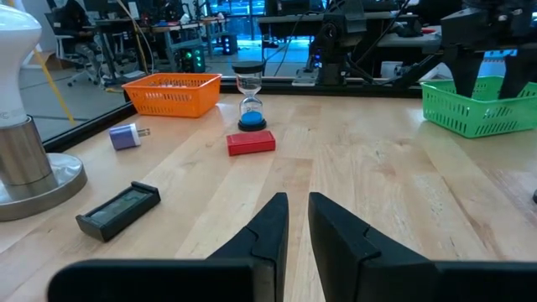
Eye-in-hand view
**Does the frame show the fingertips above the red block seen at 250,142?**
No

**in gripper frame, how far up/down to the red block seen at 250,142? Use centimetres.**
Down: 5.0 centimetres

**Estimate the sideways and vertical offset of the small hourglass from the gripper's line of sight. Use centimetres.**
Left: 4.2 centimetres and up: 3.6 centimetres

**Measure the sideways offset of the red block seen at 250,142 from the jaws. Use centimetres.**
Left: 3.7 centimetres

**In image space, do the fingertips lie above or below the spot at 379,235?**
Above

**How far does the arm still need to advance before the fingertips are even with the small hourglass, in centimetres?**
30.0 centimetres

